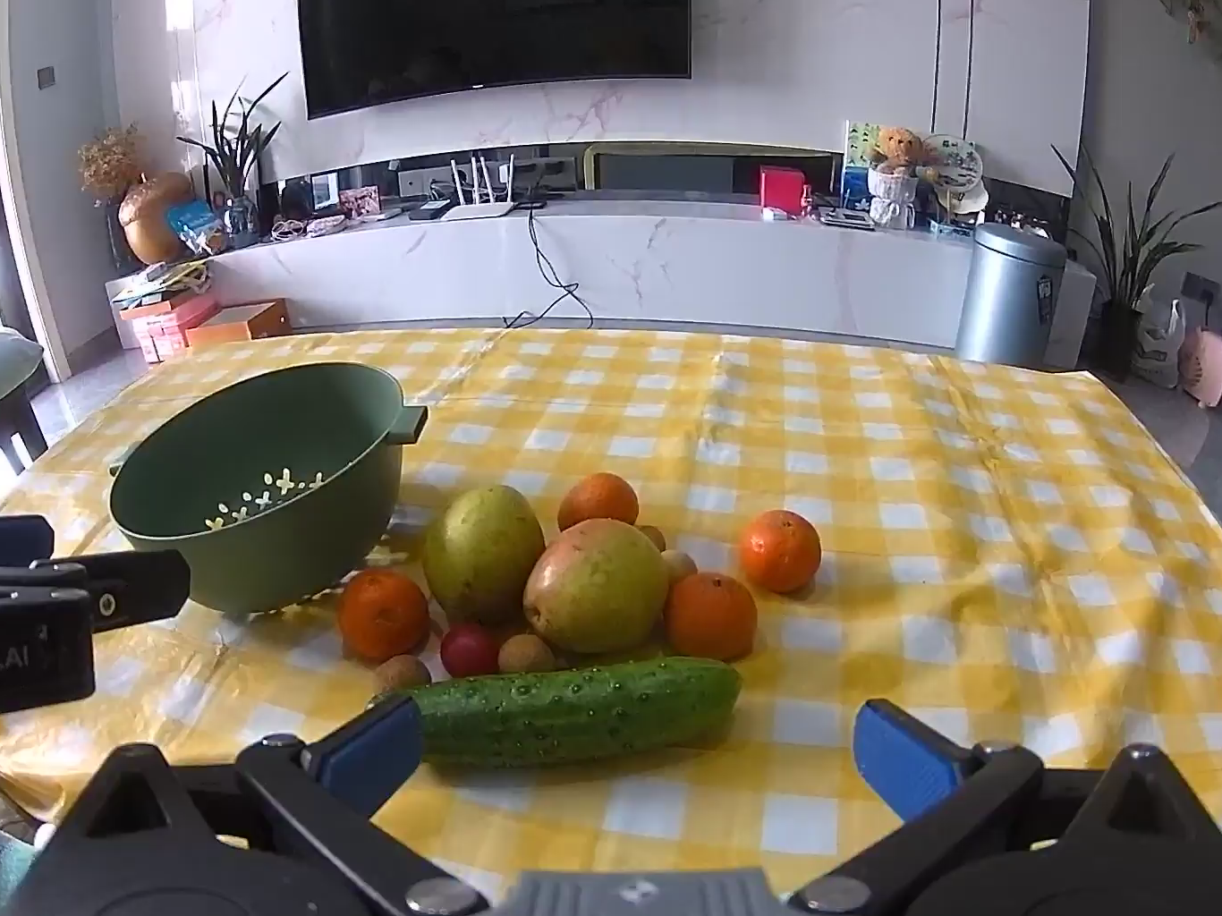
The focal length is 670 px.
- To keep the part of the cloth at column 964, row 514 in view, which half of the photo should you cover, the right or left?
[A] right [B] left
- [B] left
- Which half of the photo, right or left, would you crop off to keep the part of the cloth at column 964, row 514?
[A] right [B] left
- [B] left
